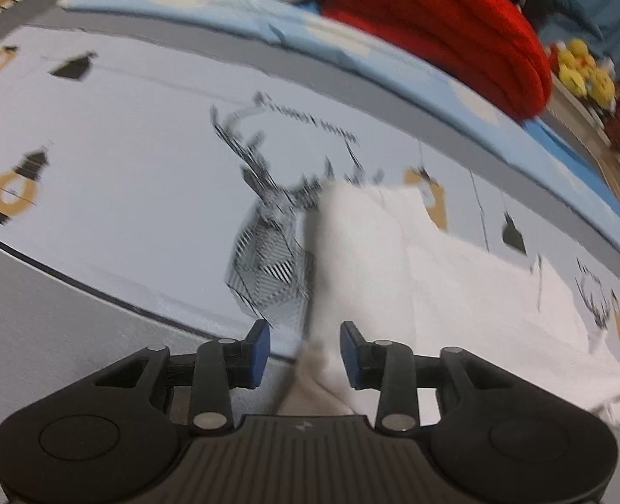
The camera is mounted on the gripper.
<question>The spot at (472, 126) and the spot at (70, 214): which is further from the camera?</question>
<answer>The spot at (472, 126)</answer>
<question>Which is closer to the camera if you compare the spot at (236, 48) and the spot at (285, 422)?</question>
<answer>The spot at (285, 422)</answer>
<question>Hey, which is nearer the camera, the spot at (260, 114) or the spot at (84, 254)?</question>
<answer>The spot at (84, 254)</answer>
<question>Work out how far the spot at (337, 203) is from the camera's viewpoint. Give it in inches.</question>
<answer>~10.2 inches</answer>
